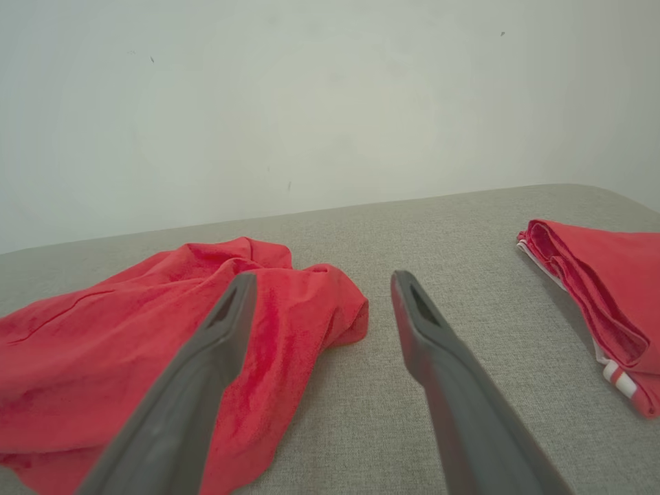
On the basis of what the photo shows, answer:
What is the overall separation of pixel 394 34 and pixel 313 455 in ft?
1.930

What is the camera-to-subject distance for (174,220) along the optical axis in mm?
695

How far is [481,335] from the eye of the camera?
0.224 metres

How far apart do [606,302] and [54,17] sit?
83.1cm

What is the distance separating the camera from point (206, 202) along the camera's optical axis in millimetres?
676

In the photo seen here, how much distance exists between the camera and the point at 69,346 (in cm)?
18.6

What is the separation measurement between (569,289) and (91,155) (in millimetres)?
780

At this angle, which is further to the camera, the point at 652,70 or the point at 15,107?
the point at 15,107

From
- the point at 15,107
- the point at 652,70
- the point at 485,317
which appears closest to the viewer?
the point at 485,317

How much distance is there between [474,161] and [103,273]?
59.7 centimetres

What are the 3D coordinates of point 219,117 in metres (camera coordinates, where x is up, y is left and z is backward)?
(0.229, 0.193, -0.610)

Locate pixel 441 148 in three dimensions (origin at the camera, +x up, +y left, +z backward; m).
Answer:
(0.176, -0.200, -0.606)

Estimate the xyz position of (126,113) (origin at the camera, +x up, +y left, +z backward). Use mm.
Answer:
(239, 364, -617)

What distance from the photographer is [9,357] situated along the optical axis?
0.614 feet

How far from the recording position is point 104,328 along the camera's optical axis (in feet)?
0.637

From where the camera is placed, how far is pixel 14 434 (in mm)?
166

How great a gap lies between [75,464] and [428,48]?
2.110 ft

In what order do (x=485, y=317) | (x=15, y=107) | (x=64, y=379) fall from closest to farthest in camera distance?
(x=64, y=379) < (x=485, y=317) < (x=15, y=107)

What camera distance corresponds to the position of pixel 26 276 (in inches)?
16.37

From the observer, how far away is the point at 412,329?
0.085 m

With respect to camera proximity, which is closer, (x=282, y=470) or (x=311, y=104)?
(x=282, y=470)

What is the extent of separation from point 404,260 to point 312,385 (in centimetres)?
15.4

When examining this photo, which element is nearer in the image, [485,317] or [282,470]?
[282,470]
